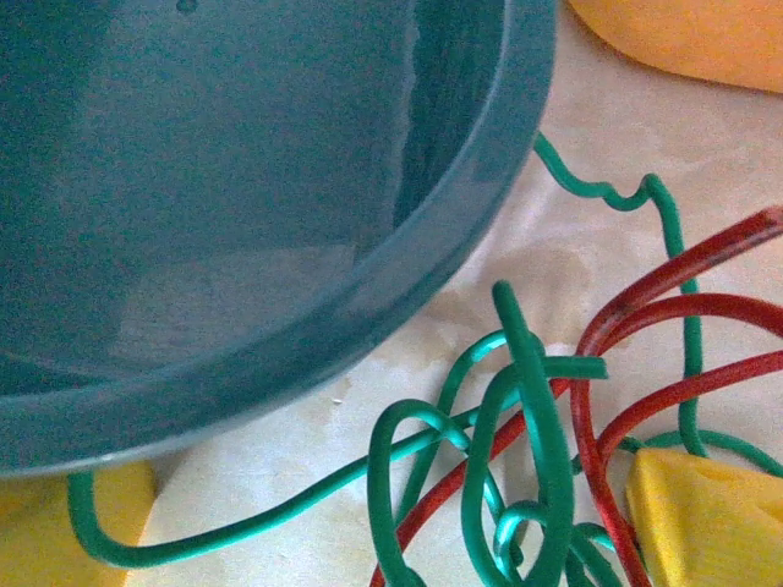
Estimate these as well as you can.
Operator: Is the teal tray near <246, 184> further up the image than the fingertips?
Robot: yes
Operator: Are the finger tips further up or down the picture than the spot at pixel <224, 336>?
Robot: down
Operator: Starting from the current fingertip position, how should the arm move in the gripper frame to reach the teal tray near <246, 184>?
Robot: 1.3 in to the left, 1.8 in up, 1.8 in forward
